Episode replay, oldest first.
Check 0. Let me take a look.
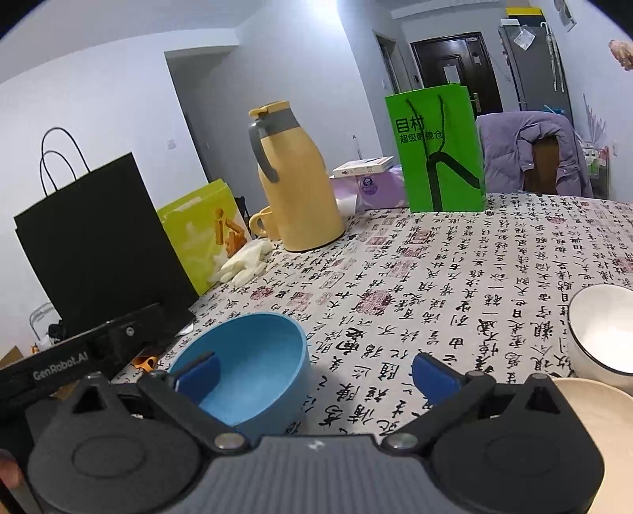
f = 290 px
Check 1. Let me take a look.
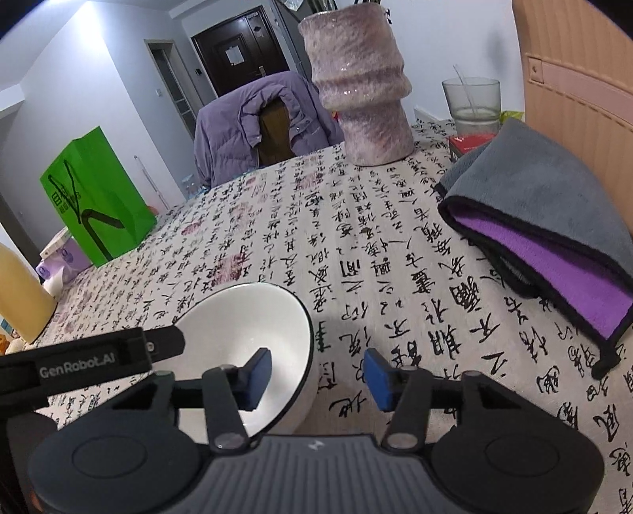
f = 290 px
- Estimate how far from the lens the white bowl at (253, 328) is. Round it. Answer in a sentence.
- The range from the camera to the white bowl at (253, 328) is 18 cm.
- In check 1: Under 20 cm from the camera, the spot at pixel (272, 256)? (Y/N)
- N.
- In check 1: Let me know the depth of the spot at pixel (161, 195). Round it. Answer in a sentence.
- The depth of the spot at pixel (161, 195) is 264 cm.
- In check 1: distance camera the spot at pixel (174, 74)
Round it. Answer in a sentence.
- The spot at pixel (174, 74) sits 280 cm from the camera.
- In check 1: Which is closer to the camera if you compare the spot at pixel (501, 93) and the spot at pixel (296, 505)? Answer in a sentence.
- Between the spot at pixel (296, 505) and the spot at pixel (501, 93), the nearer to the camera turns out to be the spot at pixel (296, 505).
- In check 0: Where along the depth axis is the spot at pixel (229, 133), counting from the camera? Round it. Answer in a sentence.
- The distance between the camera and the spot at pixel (229, 133) comes out to 354 cm.
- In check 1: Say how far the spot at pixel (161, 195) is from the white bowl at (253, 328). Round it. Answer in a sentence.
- The distance separating the spot at pixel (161, 195) and the white bowl at (253, 328) is roughly 307 cm.
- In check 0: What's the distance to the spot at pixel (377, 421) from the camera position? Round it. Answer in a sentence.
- The estimated depth of the spot at pixel (377, 421) from the camera is 24 cm.
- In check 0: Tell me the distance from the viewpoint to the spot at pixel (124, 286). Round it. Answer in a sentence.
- The estimated depth of the spot at pixel (124, 286) from the camera is 44 cm.
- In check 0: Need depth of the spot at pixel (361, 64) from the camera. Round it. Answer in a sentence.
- The camera sees the spot at pixel (361, 64) at a depth of 233 cm.
